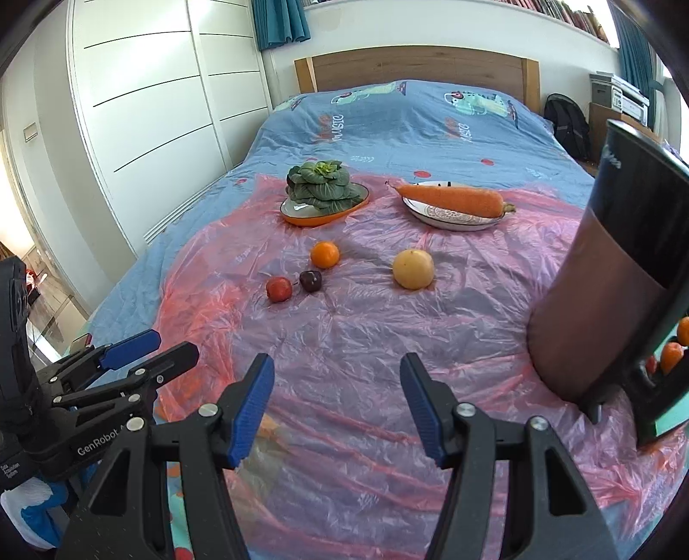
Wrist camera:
Q: Width across the yellow fruit located at (412,267), please. I need it in centimeters. Reply in plain English.
A: The estimated width of the yellow fruit located at (412,267) is 4.9 cm.
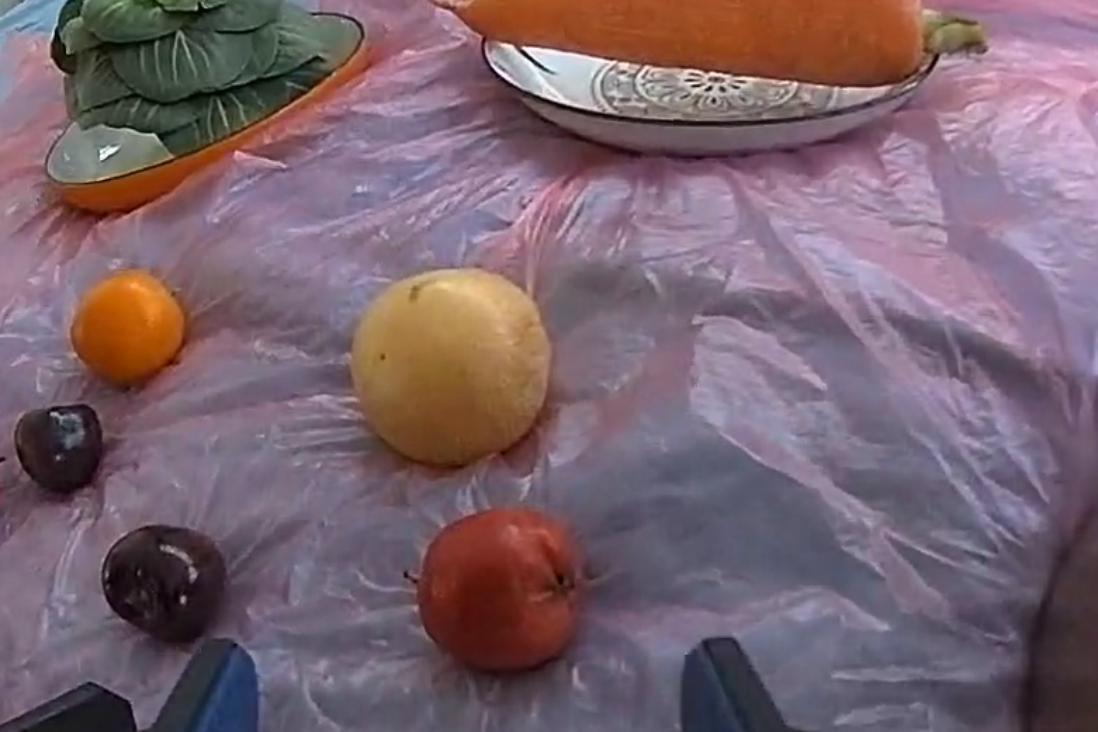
Q: Width across the red apple located at (496,592), please. I need it in centimeters. Reply in plain English.
A: The estimated width of the red apple located at (496,592) is 3.2 cm.
